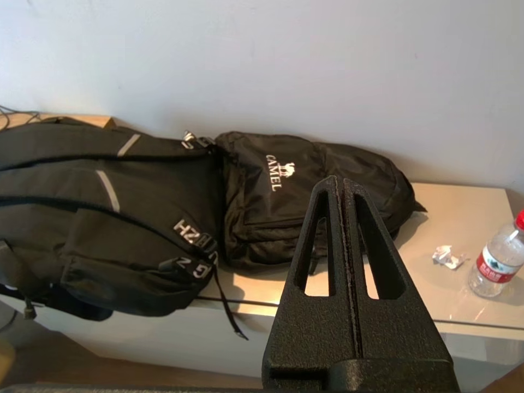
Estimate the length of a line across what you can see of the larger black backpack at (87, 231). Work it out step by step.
Actual span ≈ 33.2 cm
Endpoints: (78, 315), (99, 129)
Span in the image = √((99 − 78)² + (315 − 129)²) = 187 px
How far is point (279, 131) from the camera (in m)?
0.786
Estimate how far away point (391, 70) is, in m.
0.645
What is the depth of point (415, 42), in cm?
60.0
